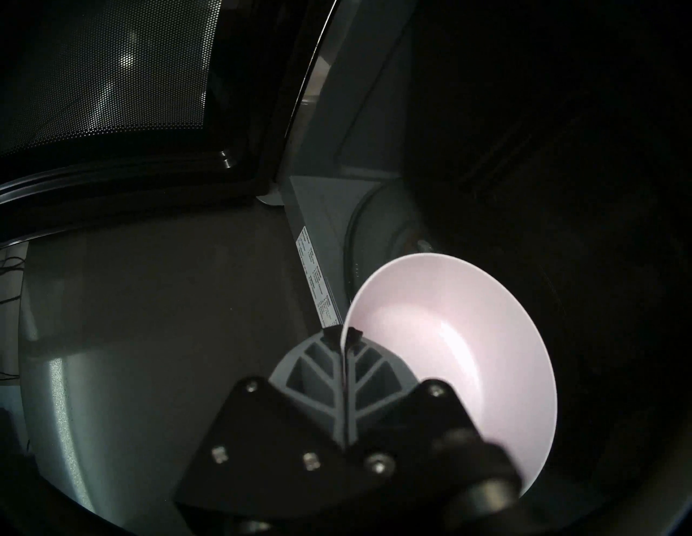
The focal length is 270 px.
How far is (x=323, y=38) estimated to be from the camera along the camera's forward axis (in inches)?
6.48

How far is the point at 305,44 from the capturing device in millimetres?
155

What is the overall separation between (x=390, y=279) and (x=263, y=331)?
12.1 cm

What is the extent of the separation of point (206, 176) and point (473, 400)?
0.258m

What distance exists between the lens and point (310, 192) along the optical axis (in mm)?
254

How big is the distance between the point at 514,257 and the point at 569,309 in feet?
0.380

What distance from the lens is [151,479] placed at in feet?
0.425

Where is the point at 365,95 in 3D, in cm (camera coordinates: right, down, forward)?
(1.9, -13.7, 20.5)

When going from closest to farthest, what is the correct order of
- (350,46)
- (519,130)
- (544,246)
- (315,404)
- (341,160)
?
(315,404) → (350,46) → (341,160) → (519,130) → (544,246)

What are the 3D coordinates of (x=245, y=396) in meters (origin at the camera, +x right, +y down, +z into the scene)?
(-0.028, 0.038, 0.071)

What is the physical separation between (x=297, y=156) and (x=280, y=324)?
152 mm

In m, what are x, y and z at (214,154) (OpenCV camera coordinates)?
(-0.104, -0.088, 0.205)

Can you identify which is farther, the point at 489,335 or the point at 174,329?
the point at 174,329

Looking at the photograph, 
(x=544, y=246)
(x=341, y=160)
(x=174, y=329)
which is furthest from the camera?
(x=544, y=246)

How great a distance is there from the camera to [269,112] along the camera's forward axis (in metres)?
0.191

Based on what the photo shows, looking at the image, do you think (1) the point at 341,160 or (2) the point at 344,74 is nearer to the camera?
(2) the point at 344,74

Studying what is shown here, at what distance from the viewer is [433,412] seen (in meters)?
0.063

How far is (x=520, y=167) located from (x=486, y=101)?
162mm

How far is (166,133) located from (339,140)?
0.469 ft

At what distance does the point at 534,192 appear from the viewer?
0.356 metres

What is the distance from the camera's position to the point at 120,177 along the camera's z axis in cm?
16.8

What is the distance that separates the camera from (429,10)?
0.152 m

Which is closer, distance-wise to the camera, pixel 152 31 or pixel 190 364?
pixel 152 31
